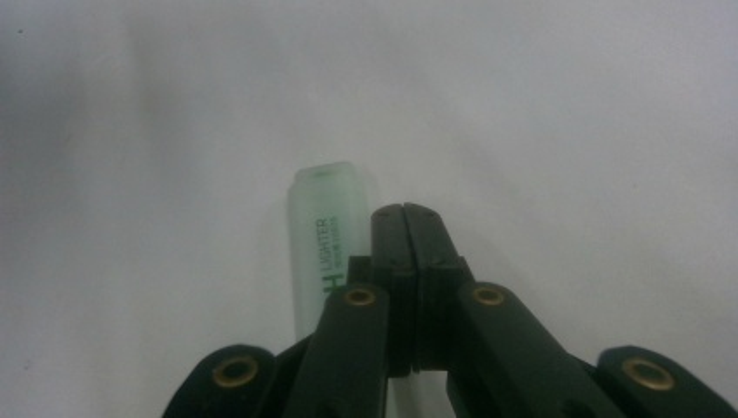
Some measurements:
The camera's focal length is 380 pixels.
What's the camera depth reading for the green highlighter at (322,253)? 117 mm.
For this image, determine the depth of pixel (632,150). 128 mm.
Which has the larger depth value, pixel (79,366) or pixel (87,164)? Pixel (87,164).
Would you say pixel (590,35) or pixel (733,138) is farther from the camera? Pixel (590,35).
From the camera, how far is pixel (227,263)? 127 mm.
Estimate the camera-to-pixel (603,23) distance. 158 mm.
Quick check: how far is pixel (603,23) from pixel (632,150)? 66 mm.
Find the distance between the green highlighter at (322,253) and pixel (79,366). 84 mm.
